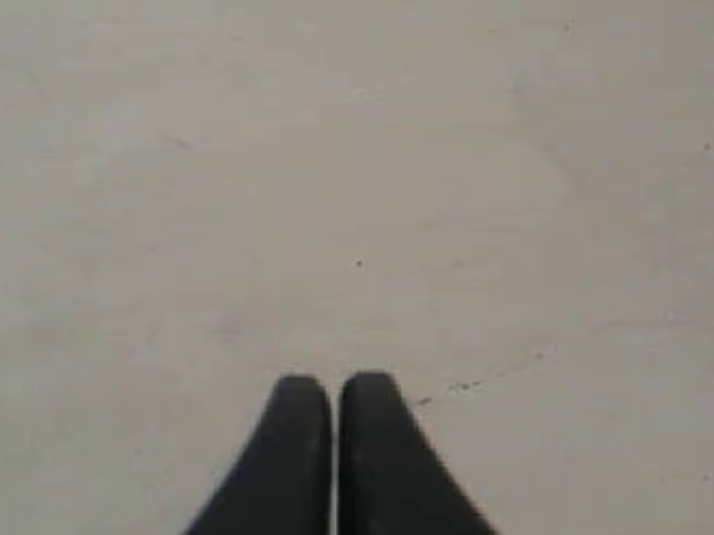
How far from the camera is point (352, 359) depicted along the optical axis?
1.195 ft

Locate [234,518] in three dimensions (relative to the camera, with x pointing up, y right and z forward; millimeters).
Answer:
(-20, -10, 87)

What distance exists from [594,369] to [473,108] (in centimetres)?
16.3

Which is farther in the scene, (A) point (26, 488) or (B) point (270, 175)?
(B) point (270, 175)

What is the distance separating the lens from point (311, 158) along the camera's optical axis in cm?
45.7

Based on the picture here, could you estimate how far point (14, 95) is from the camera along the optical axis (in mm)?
530

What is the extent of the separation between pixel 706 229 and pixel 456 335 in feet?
0.34

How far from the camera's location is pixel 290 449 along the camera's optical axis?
0.321ft

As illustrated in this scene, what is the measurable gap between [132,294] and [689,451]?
0.20m

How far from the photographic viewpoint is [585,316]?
14.45 inches

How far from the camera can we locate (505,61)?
1.639 ft

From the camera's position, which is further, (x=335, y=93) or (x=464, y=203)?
(x=335, y=93)

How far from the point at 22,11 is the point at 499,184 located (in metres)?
0.33

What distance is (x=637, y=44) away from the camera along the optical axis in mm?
498

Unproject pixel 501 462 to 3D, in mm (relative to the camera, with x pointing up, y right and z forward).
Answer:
(-58, 43, 325)

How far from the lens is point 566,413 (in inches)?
13.24

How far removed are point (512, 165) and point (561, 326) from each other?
96 millimetres

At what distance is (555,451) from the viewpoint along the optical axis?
32.6 centimetres

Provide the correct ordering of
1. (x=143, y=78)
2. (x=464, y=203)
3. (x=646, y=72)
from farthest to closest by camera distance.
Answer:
1. (x=143, y=78)
2. (x=646, y=72)
3. (x=464, y=203)

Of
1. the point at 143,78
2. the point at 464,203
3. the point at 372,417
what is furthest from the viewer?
the point at 143,78

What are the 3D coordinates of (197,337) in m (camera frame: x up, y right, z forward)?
(-0.025, -0.057, 0.382)

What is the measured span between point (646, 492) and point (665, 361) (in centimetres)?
5.2

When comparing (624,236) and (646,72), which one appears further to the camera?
(646,72)
